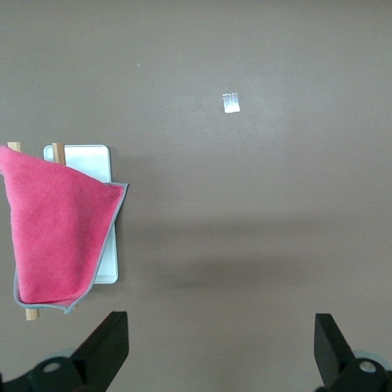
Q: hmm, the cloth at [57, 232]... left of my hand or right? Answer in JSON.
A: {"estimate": "left"}
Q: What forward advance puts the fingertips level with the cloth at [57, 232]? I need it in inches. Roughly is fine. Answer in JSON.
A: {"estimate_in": 11}
